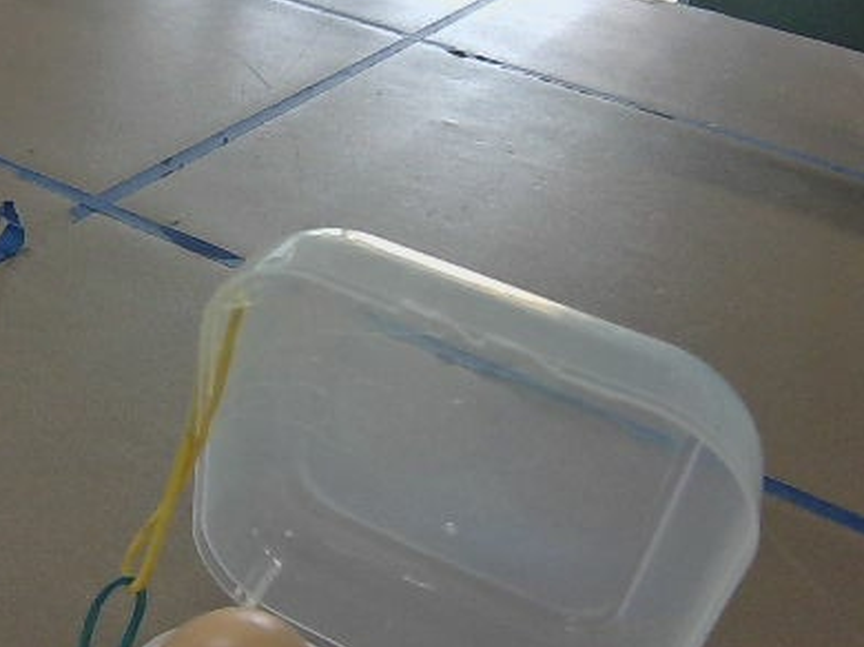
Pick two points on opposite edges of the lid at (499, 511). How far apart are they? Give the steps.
Actual size ~ 11.1 cm
Edges: (198, 400), (732, 597)
Size in the image = sqrt((732 - 198)**2 + (597 - 400)**2) = 569 px
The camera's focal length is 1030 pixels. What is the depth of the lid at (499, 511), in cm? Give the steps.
Distance from the camera = focal length * actual size / size in the image = 1030 * 11.1 / 569 = 20.1 cm
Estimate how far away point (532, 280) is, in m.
0.49
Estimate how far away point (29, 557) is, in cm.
29.5
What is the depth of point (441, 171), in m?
0.59
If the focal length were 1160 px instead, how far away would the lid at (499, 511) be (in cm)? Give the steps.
Distance from the camera = focal length * actual size / size in the image = 1160 * 11.1 / 569 = 22.6 cm
